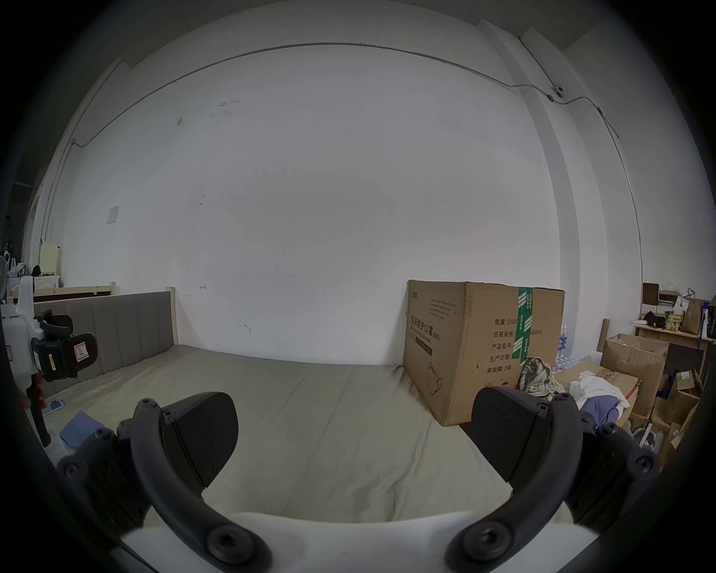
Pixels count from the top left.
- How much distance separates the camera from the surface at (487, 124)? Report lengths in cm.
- Depth: 118.1 cm.
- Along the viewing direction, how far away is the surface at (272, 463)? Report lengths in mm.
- The depth is 395 mm.
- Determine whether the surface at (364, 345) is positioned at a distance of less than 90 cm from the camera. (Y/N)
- N
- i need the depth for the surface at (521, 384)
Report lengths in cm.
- Roughly 57.7 cm from the viewpoint.
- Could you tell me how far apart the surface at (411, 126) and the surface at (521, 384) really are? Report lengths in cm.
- Roughly 158.8 cm in a straight line.
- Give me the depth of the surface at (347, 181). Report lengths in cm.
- I'd say 114.7 cm.
